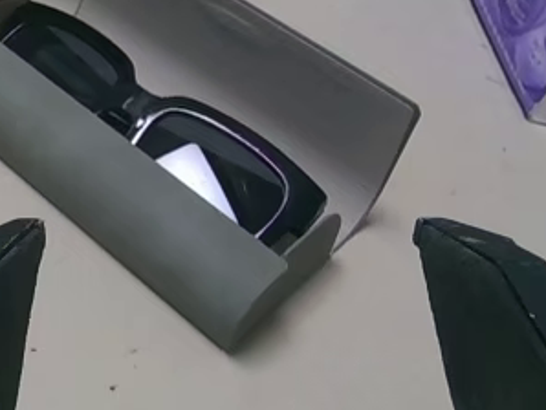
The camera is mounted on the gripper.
(1) Camera-to-black sunglasses located at 173,119 range? Reply in plain English.
Solution: The black sunglasses located at 173,119 sit about 237 millimeters away.
(2) which is deeper the spot at 131,215 or the spot at 530,348
Reply in plain English.
Solution: That would be the spot at 131,215.
(3) What is the distance between the camera and the spot at 244,350? Reply in plain English.
Solution: Looks like 212 millimeters.
(4) between the spot at 306,258 and the spot at 447,19 which is further from camera
Reply in plain English.
Solution: The spot at 447,19 sits farther back.
(5) How far back from the lens is the spot at 33,202? Reply in plain English.
Solution: I'd say 226 millimeters.
